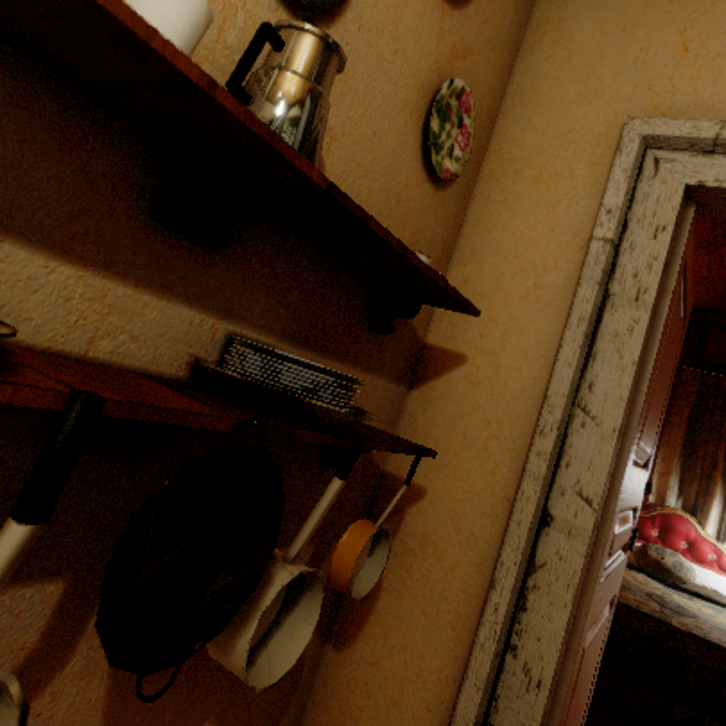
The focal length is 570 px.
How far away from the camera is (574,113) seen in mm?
1824

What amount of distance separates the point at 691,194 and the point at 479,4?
2.89 feet

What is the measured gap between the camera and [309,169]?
839mm

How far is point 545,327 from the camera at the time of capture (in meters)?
1.75

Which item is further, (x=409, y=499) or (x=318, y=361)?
(x=409, y=499)

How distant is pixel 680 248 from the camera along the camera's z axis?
1697mm

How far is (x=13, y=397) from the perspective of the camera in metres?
0.59

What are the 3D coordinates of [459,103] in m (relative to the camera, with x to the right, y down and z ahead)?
(0.30, -0.81, 1.68)

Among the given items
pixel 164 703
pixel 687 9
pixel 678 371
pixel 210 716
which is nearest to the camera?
pixel 164 703

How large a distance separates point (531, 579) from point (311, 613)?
69 cm

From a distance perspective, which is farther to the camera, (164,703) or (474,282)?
(474,282)

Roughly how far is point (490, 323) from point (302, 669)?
1.19 metres

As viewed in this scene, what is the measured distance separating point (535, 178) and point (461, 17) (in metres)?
0.56

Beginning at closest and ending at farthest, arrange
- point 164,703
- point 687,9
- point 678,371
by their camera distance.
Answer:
1. point 164,703
2. point 687,9
3. point 678,371

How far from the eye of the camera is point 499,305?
6.02 feet

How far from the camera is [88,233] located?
89 cm

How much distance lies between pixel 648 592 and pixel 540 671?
2865 mm

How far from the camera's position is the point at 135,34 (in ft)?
1.89

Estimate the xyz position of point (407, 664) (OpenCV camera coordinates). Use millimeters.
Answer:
(139, 867, 1781)

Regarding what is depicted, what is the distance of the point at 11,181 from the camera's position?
2.57ft

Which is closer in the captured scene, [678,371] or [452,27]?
[452,27]

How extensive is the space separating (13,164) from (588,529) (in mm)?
1543

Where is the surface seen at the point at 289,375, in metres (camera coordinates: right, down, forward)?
(-0.13, 0.02, 1.05)
